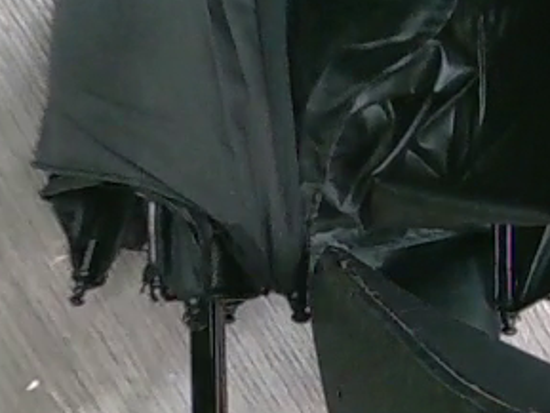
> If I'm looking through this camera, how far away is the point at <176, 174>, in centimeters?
~13.0 cm
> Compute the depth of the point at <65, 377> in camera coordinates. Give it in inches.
~7.4 in
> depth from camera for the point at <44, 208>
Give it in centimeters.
~18.6 cm
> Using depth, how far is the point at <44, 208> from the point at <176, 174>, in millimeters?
~70 mm
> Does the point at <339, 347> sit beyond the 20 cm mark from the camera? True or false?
false
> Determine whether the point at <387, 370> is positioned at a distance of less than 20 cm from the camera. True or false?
true
